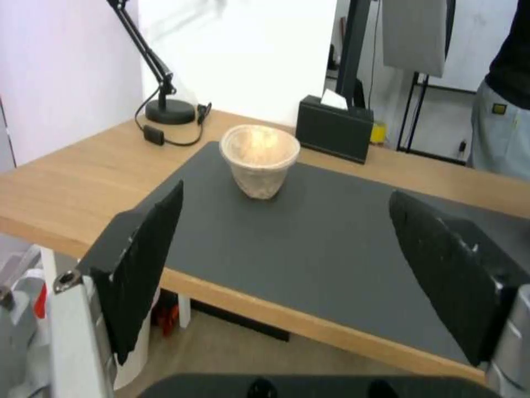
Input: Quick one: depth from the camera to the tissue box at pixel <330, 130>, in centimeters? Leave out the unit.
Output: 72.4
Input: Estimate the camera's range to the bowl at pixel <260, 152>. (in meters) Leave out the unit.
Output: 0.577
